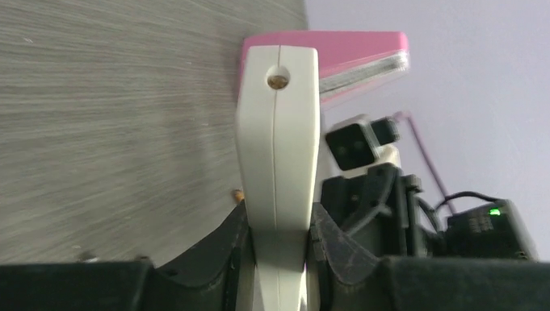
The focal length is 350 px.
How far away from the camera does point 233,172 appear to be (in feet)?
1.33

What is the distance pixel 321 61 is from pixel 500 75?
0.42 m

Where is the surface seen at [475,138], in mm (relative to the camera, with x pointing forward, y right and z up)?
(656, 385, 32)

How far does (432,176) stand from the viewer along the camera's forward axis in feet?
2.28

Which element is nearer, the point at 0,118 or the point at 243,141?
the point at 243,141

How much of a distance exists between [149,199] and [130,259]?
5.0 centimetres

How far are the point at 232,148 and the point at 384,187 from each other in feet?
0.69

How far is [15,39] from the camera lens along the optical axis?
213 mm

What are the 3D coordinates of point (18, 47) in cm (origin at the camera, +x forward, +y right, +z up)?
(21.4, -15.4, 6.5)

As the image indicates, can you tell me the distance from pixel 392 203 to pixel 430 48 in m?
0.52

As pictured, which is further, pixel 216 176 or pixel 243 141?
pixel 216 176

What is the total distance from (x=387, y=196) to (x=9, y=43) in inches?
10.27

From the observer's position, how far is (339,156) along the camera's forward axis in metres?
0.32

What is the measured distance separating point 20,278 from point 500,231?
313mm

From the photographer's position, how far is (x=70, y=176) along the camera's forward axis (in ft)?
0.76

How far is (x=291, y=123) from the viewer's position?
7.9 cm

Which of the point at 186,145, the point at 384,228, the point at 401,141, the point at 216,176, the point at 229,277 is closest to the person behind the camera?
the point at 229,277

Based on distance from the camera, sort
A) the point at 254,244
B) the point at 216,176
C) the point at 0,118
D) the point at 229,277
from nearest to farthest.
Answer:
the point at 229,277 < the point at 254,244 < the point at 0,118 < the point at 216,176

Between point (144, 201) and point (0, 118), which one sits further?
point (144, 201)

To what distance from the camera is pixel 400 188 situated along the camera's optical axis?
0.859ft

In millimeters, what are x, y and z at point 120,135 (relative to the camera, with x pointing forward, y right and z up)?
(272, -119, 15)

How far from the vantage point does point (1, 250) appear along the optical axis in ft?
0.62

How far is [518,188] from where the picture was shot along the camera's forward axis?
2.105 ft
